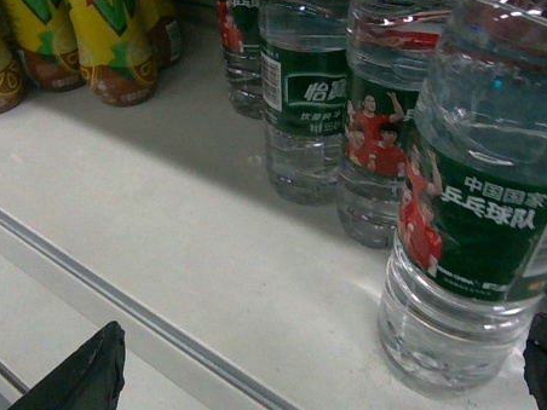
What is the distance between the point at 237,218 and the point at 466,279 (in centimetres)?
19.4

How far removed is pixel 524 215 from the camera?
0.140m

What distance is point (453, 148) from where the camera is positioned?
14.4 centimetres

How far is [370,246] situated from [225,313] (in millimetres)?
100

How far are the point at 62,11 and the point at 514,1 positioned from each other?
41.4cm

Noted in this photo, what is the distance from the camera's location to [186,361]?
0.264 m

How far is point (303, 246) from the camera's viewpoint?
31.2 centimetres

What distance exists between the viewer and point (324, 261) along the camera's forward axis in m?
0.301

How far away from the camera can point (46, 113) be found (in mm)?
448

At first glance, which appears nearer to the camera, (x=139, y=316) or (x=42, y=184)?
(x=139, y=316)

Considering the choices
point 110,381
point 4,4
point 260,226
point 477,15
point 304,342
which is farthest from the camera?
point 4,4

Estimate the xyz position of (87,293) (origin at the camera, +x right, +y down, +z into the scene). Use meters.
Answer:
(-0.117, 0.056, 0.302)

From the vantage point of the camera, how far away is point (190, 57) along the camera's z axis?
51.1 centimetres

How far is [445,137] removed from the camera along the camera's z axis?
0.476ft

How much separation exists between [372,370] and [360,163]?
11.0 centimetres

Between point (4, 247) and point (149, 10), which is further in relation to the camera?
point (149, 10)

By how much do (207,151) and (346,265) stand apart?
0.159m

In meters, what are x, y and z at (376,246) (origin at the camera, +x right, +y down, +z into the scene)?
(0.065, 0.026, 0.302)

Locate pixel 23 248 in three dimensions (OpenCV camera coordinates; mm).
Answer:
(-173, 31, 334)

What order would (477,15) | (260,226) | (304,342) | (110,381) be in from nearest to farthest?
1. (110,381)
2. (477,15)
3. (304,342)
4. (260,226)

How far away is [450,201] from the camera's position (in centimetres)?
15.2

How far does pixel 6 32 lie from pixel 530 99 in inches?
17.73
